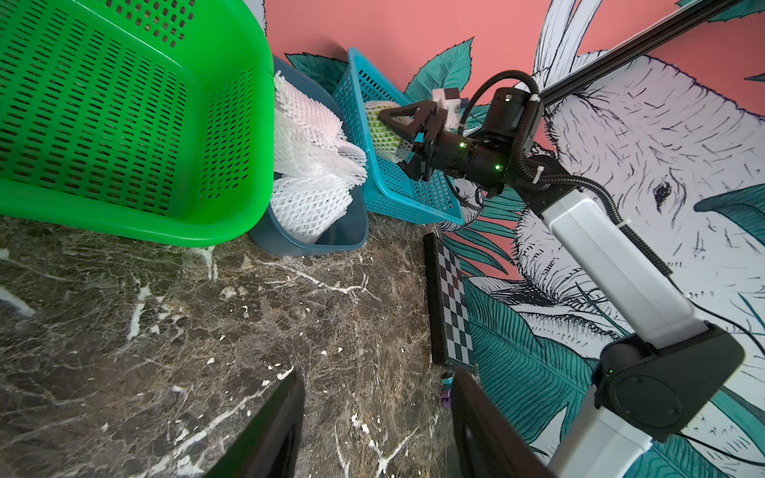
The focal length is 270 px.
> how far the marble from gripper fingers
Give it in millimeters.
Looks like 218 mm.
